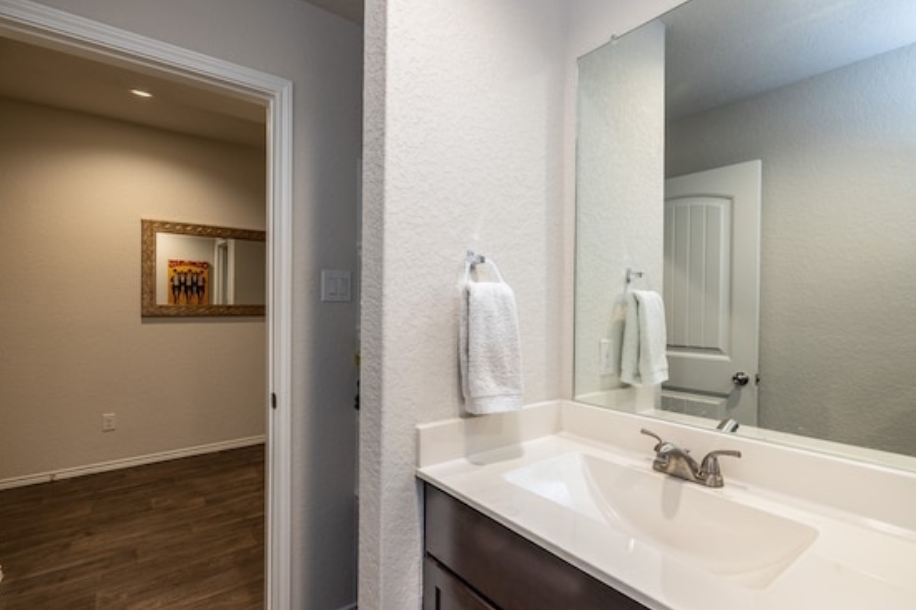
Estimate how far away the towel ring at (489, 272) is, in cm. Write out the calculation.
Edge pixels: (465, 273), (502, 274)
Real size ≈ 9.5 cm
Size in pixels = √((502 - 465)² + (274 - 273)²) = 37 px
Focal length ≈ 430 px
Depth = focal length · real size / size in pixels = 430 · 9.5 / 37 = 110.4 cm
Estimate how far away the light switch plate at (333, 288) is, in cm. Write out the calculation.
Edge pixels: (335, 269), (335, 302)
Real size ≈ 13.3 cm
Size in pixels = 302 - 269 = 33 px
Depth = focal length · real size / size in pixels = 430 · 13.3 / 33 = 173.3 cm
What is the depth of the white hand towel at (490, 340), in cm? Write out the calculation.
Edge pixels: (486, 280), (493, 413)
Real size ≈ 33.2 cm
Size in pixels = √((493 - 486)² + (413 - 280)²) = 133 px
Depth = focal length · real size / size in pixels = 430 · 33.2 / 133 = 107.3 cm
